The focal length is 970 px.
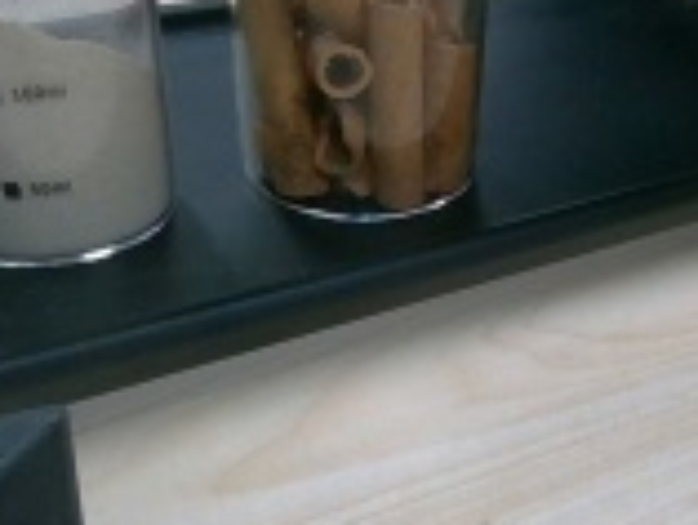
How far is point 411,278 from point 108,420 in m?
0.071

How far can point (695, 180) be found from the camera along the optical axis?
0.828 feet

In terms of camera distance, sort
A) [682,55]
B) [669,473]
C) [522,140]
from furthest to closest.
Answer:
[682,55]
[522,140]
[669,473]

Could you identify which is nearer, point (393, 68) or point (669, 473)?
point (669, 473)

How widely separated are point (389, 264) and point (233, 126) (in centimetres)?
9.8

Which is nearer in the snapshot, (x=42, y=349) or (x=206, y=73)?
(x=42, y=349)

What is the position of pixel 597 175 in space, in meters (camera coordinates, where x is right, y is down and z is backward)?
(0.069, -0.024, -0.264)

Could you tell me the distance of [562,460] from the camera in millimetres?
181

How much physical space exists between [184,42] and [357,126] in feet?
0.478

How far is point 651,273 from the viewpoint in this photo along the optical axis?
24.2 cm

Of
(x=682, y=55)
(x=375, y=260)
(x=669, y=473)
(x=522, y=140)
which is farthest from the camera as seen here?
(x=682, y=55)

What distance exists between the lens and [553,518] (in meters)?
0.168

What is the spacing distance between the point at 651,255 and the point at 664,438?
78 millimetres

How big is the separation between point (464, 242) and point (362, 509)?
0.075 m

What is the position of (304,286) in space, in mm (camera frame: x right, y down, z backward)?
(-9, 6, -208)

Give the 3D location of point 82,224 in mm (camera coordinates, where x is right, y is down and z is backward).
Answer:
(-57, -8, -218)

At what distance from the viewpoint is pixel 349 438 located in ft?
0.616

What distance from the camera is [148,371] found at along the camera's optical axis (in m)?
0.205

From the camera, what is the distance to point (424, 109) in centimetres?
23.5

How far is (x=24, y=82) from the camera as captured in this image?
200mm

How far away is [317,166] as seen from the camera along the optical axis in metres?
0.242

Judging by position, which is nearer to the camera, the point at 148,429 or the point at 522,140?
the point at 148,429

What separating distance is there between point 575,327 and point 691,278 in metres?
0.041
